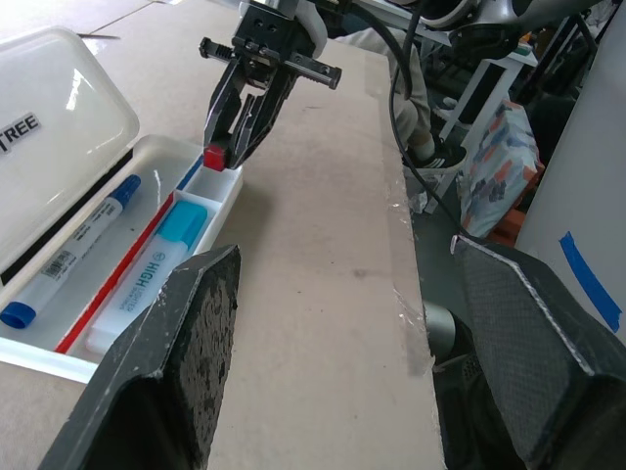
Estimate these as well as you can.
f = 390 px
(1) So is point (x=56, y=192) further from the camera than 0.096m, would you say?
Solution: yes
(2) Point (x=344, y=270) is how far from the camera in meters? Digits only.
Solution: 0.274
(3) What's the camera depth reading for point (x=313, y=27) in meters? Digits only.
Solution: 0.264
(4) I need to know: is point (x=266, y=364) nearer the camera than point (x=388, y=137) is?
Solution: yes
